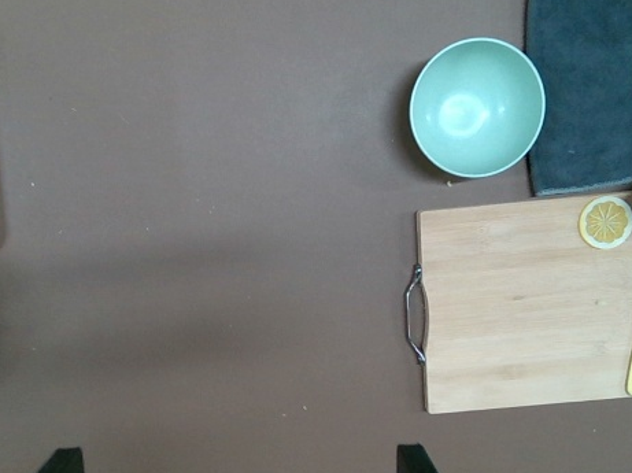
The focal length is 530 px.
Of the green bowl @ (x=476, y=108) and the lemon slice, the more compact one in real life is the lemon slice.
compared to the green bowl @ (x=476, y=108), the lemon slice is more to the right in this shot.
The vertical direction in the picture that takes the green bowl @ (x=476, y=108) to the lemon slice is down.
